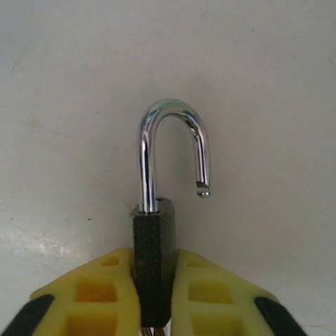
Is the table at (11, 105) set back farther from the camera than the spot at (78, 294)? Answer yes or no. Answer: yes
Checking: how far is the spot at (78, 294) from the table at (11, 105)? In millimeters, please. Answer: 68 millimeters
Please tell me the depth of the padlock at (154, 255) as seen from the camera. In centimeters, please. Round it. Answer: 7 centimeters
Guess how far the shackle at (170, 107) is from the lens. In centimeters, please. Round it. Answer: 8 centimeters
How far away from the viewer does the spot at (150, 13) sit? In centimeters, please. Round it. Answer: 9 centimeters
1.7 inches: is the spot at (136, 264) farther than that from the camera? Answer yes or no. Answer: yes
